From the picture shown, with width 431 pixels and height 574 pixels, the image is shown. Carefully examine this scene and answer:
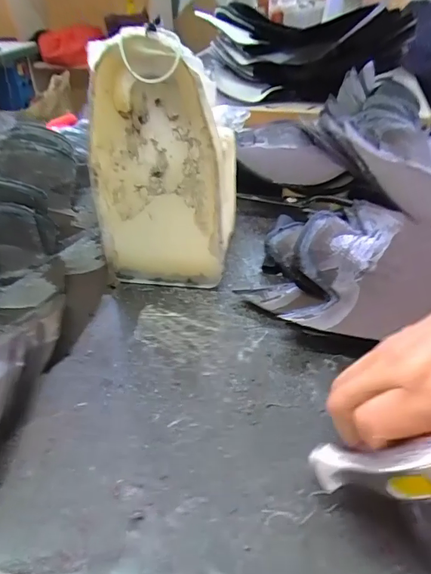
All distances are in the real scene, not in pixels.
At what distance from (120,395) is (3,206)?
0.214 meters

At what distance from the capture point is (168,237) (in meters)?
0.398

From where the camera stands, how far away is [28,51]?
2065mm

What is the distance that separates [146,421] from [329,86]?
0.826 metres

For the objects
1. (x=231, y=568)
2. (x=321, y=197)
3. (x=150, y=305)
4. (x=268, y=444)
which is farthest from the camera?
(x=321, y=197)

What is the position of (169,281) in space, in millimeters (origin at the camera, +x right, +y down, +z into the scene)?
(-44, -5, 416)

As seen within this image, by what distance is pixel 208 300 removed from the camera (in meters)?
0.396

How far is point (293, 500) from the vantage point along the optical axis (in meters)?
0.246

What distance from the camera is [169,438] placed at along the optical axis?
0.919 feet

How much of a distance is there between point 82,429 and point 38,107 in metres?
2.093

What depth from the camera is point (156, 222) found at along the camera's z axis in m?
0.391

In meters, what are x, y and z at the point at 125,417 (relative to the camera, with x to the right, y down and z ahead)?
(-0.062, 0.090, 0.294)

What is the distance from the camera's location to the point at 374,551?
22.2 cm

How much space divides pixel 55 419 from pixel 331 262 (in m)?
0.259

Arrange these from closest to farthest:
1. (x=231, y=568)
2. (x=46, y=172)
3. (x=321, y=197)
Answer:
(x=231, y=568), (x=46, y=172), (x=321, y=197)

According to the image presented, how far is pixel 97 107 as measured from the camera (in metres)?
0.338

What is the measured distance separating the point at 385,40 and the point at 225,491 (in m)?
0.827

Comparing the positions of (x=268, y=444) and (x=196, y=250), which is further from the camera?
(x=196, y=250)

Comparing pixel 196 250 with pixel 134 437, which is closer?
pixel 134 437

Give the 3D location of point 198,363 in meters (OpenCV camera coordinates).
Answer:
(-0.013, 0.060, 0.333)

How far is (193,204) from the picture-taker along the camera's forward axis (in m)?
0.369

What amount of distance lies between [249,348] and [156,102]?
205 millimetres

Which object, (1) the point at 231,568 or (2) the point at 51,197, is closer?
(1) the point at 231,568
